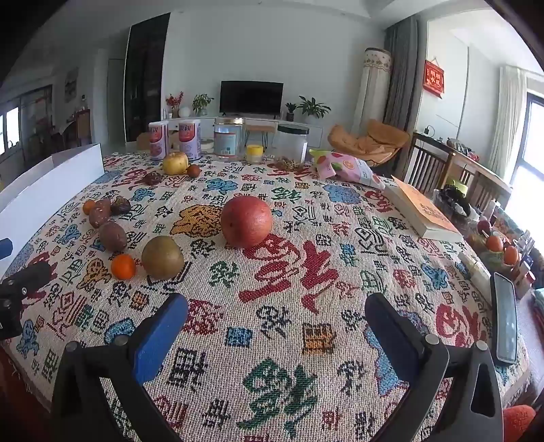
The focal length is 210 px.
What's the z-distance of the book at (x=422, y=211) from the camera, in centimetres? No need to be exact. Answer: 36 cm
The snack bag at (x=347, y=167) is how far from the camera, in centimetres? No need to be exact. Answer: 50 cm
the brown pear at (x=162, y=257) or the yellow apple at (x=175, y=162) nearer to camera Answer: the brown pear
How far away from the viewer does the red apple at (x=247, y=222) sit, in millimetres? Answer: 234 mm
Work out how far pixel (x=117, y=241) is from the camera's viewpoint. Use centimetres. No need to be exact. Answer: 22 cm
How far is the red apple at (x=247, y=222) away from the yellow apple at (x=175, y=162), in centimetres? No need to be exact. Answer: 32 cm
